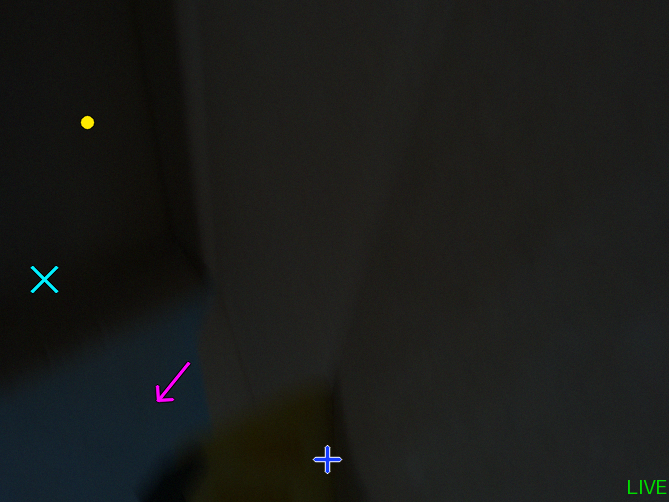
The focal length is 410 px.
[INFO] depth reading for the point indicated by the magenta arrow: 31.9cm
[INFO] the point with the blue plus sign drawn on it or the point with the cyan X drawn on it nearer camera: the point with the blue plus sign drawn on it
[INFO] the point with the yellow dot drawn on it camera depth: 22.5cm
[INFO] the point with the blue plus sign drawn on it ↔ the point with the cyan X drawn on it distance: 27.2cm
